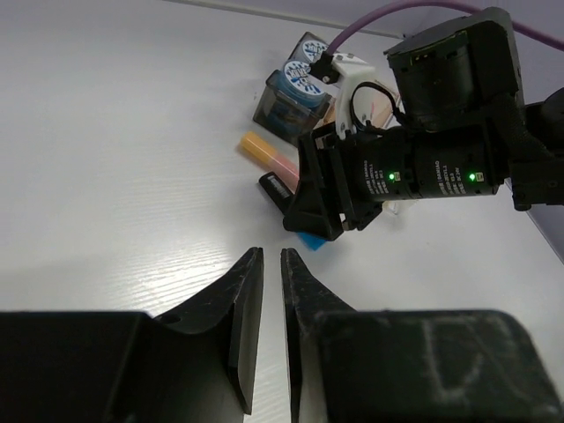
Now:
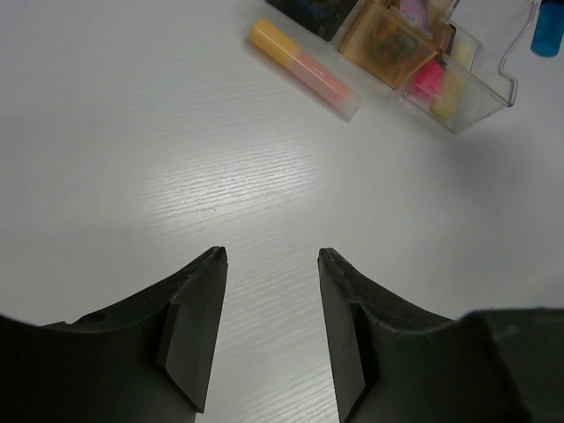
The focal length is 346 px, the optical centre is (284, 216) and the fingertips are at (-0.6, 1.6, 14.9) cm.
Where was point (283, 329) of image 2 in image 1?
[268, 361]
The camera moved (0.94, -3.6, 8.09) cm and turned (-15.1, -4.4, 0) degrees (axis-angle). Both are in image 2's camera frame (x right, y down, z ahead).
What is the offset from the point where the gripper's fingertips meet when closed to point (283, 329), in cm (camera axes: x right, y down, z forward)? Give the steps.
Same point in image 1: (268, 361)
Lens distortion: small
With the camera's turn undone = (268, 361) rotated by (15.1, 4.4, 0) degrees = (295, 262)
Parallax in y = 262 - 329 = -67 px
Pixels from centre = 262 - 216 = 46 px
Depth = (focal length * move down - pixels from centre * move ahead) / parallax = (346 * (-3.6) - 46 * 8.09) / (-67) = (-1245.6 - 372.14) / (-67) = -1617.74 / (-67) = 24.1 cm
Right of the camera = (x - centre x) * depth / focal length = (283 - 284) * 24.1 / 346 = -0.1 cm
Down from the camera = (y - centre y) * depth / focal length = (329 - 216) * 24.1 / 346 = 7.9 cm
Offset = (right, down, depth) - fingertips = (-0.1, 7.9, 24.1) - (-0.6, 1.6, 14.9) = (0.5, 6.3, 9.2) cm
Between the fingers? no
